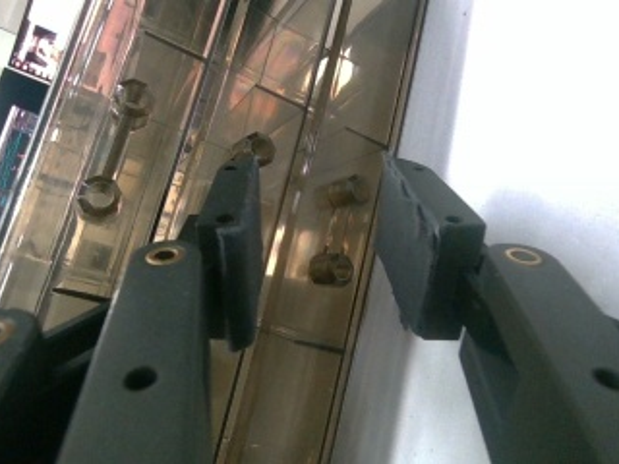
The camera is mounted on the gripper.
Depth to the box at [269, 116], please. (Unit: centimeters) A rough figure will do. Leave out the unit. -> 13
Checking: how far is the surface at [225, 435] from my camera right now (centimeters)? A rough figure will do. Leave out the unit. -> 12
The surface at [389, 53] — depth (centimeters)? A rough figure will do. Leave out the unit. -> 15
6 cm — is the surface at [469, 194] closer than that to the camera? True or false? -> False.
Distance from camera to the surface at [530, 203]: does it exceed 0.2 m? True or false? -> False.
